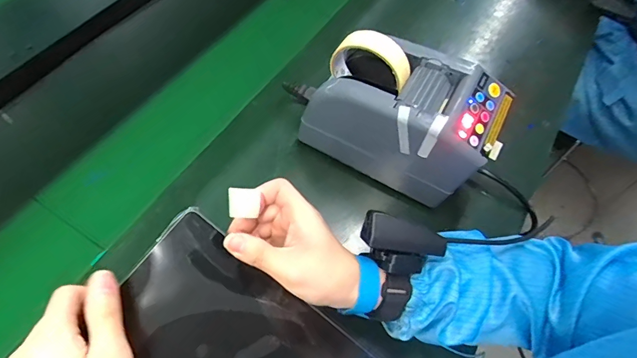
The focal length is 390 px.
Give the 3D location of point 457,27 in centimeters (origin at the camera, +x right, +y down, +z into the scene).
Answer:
(24.4, -26.7, 68.2)

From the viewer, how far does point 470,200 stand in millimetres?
500

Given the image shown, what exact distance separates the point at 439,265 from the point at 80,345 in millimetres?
278

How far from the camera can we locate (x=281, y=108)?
1.799 feet

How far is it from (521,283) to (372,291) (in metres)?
0.139

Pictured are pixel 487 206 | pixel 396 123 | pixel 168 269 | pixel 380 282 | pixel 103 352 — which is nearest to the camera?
pixel 103 352

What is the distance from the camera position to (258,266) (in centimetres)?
31.7

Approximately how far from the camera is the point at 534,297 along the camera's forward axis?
35.7 cm

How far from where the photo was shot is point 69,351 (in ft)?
0.799

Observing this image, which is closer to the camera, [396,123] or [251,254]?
[251,254]

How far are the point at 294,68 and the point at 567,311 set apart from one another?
414 mm

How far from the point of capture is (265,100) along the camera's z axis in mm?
549

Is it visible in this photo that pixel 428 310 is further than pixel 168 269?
Yes

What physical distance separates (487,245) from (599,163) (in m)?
1.103

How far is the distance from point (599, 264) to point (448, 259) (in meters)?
0.122

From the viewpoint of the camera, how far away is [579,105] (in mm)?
817

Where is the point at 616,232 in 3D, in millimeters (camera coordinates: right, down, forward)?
(968, 174, 1281)

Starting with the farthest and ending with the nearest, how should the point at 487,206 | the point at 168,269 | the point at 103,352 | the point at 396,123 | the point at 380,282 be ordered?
the point at 487,206 > the point at 396,123 > the point at 380,282 > the point at 168,269 > the point at 103,352

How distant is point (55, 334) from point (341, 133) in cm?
32.3

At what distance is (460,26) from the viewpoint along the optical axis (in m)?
0.677

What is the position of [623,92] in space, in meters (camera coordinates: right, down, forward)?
(0.598, -0.170, 0.770)

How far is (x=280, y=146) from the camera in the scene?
1.755ft
